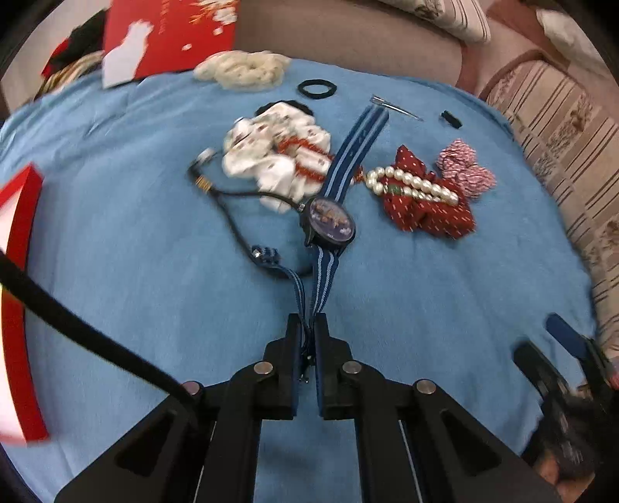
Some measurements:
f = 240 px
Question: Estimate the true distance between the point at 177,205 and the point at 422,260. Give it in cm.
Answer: 18.5 centimetres.

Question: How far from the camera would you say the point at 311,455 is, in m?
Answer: 0.096 metres.

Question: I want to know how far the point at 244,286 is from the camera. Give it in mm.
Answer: 135 millimetres.

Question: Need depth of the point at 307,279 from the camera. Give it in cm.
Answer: 14.4 centimetres.

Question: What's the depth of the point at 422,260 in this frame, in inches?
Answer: 6.6 inches.

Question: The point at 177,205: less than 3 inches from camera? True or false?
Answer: False.

